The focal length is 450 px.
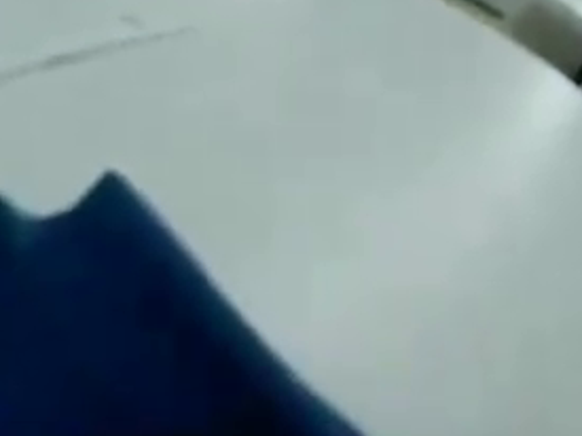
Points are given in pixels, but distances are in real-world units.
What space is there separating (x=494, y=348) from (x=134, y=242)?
0.478 ft

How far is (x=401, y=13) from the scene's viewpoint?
1.459 ft

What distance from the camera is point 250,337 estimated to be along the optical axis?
13.0 centimetres

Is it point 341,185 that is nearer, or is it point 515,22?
point 341,185

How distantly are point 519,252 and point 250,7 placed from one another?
286mm

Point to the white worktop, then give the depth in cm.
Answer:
(411, 189), 22.5 cm

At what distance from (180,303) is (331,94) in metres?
0.184

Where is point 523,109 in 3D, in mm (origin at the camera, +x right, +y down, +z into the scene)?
(205, -102, 353)

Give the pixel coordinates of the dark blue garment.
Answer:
[20,422]

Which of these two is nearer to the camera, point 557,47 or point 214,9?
point 214,9

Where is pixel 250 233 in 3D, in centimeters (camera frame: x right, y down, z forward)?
(-1.6, 0.6, 17.9)

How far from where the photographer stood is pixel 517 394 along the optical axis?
0.506 ft

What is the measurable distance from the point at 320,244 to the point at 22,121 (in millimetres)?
162

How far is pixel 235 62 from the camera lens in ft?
0.911

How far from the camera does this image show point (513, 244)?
0.712 ft

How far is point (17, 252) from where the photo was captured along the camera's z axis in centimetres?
13.6

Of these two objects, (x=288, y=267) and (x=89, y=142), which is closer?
(x=288, y=267)

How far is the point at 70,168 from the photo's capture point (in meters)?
0.183

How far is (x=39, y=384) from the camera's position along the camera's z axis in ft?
0.359
